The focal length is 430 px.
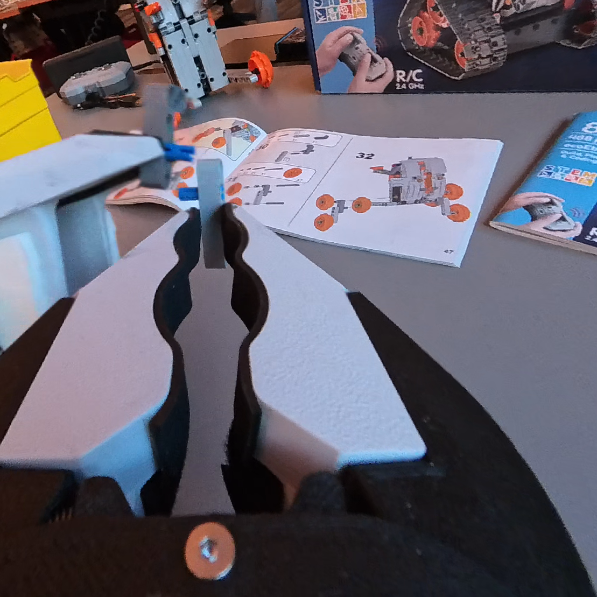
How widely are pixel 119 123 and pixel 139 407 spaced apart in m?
0.516

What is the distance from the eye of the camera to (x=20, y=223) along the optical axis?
0.380 ft

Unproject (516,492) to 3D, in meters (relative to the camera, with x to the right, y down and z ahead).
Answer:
(0.028, 0.025, 0.070)

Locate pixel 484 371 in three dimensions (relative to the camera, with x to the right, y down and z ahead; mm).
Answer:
(74, 27, 204)

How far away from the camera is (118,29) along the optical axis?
2.795 meters

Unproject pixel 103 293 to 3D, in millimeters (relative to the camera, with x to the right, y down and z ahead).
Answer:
(-44, -2, 90)

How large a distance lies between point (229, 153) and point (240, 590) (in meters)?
0.347

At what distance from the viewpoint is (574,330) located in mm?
211

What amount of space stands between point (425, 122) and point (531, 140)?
0.074 m

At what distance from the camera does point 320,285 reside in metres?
0.101

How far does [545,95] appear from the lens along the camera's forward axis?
34.1cm

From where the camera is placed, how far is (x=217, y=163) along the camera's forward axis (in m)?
0.139

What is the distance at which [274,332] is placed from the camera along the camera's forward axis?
87 millimetres

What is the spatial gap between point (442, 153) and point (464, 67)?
0.094 meters

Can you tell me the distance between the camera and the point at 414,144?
1.079 feet

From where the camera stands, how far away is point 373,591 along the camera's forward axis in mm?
53
